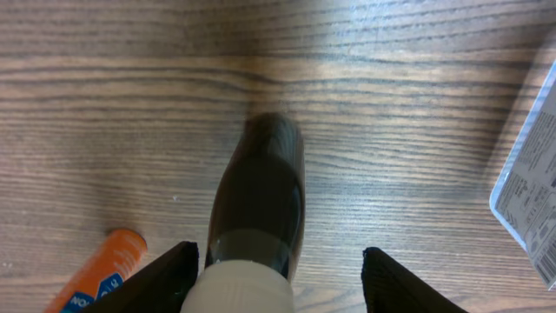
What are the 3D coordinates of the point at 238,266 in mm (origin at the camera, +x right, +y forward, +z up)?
(-10, 66, -26)

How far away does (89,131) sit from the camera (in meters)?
0.160

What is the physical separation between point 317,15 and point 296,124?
5.3cm

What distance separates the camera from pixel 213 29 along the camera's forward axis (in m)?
0.132

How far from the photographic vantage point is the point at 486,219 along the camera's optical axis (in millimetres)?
169

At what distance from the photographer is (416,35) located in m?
0.127

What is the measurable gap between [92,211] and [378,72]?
0.195 metres

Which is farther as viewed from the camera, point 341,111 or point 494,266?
point 494,266

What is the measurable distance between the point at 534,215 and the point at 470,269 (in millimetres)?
83

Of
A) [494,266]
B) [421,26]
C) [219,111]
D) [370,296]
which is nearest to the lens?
[370,296]

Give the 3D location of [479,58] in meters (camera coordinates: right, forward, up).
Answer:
(0.093, 0.130, 0.046)

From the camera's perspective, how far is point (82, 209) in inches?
7.33

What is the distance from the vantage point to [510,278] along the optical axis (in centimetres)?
18.8

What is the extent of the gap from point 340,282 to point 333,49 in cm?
15.6

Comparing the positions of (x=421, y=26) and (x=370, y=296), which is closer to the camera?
(x=370, y=296)

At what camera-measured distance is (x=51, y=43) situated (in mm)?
140

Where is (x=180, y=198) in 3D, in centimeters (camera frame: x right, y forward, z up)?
(-6.2, 17.7, -2.6)

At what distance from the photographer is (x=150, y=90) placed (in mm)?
147

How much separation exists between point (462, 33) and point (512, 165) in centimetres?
7.6

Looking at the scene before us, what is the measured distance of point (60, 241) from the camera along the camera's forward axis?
7.91 inches

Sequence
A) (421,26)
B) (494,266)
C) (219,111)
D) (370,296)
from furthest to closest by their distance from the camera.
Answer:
(494,266) → (219,111) → (421,26) → (370,296)

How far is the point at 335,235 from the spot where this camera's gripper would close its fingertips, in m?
0.096

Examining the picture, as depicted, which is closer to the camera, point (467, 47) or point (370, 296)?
point (370, 296)

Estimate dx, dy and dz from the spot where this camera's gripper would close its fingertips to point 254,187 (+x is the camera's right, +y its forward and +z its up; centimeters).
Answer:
(-0.8, 0.1, 2.4)

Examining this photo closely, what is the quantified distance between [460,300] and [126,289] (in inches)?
8.95

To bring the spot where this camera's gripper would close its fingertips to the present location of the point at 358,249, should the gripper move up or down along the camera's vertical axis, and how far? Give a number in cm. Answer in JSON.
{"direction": "down", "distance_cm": 2.7}

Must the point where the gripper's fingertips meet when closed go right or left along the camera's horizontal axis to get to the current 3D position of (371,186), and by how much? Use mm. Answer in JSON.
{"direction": "right", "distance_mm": 54}
